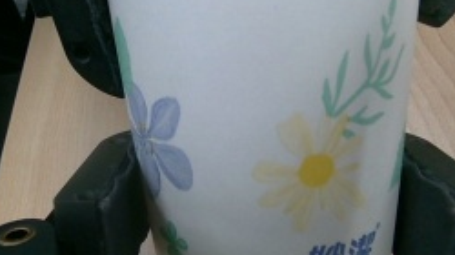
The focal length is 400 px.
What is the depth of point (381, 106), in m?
0.061
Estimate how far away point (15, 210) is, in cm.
20.2
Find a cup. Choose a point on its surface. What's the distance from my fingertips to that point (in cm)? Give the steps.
Where the fingertips would meet: at (259, 159), depth ~ 11.2 cm
Cup: at (262, 4), depth ~ 5.1 cm
Forward = object depth - fingertip depth = 5.1 - 11.2 = -6.1 cm
Right of the fingertips ~ -0.4 cm
Down from the fingertips ~ -2.3 cm
Straight-line distance = sqrt(forward**2 + right**2 + down**2) = sqrt((-6.1)**2 + (-0.4)**2 + (-2.3)**2) = 6.5 cm
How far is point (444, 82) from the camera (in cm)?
18.9
